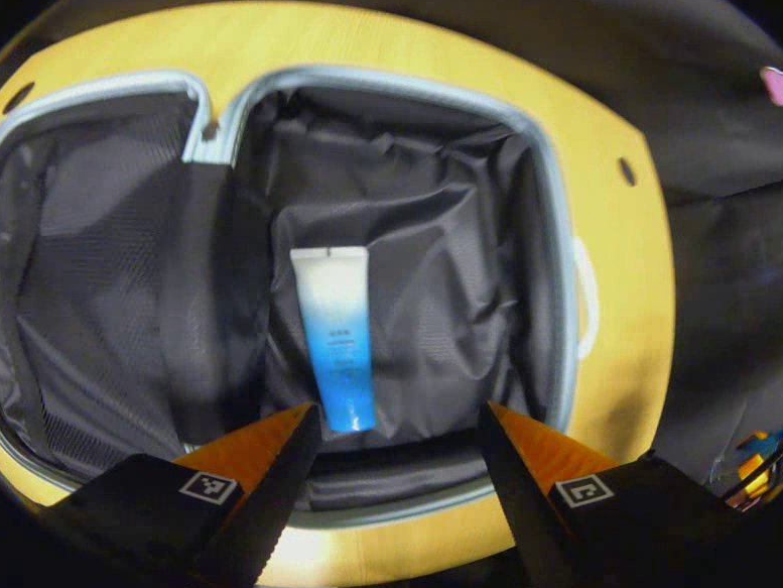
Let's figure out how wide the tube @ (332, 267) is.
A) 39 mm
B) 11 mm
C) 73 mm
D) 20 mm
A

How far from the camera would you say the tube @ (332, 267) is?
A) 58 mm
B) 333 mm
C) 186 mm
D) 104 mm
C

